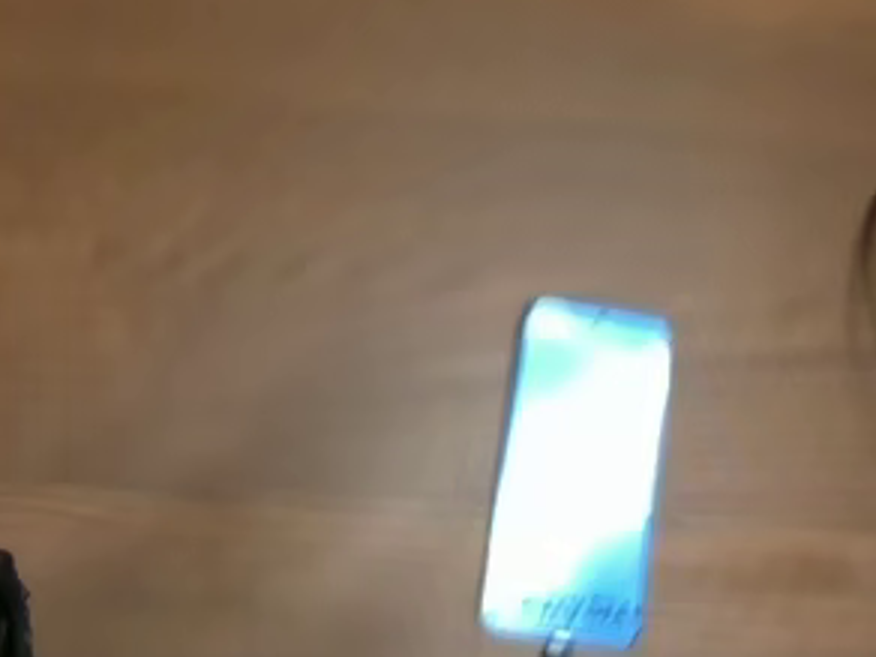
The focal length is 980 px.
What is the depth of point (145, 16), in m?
0.518
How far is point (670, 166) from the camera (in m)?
0.536
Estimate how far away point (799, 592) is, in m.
0.478
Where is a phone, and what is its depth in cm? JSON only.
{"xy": [574, 505], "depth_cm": 46.7}
